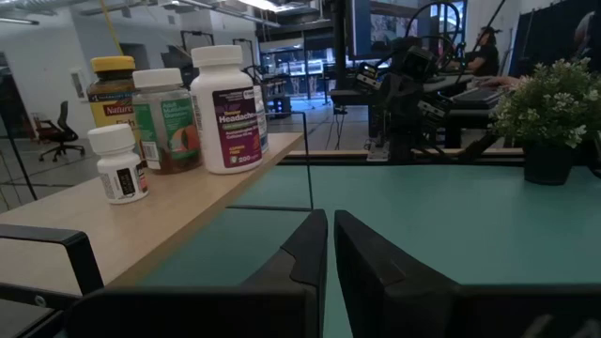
If the aim is to nudge the round cap near column 213, row 55 so it ends up nearer the yellow cap near column 105, row 64, should the gripper contact the round cap near column 213, row 55 on its left or right side from the camera's perspective? right
If the round cap near column 213, row 55 tows the yellow cap near column 105, row 64 behind it, which way is the pair heading in the image, right or left? right
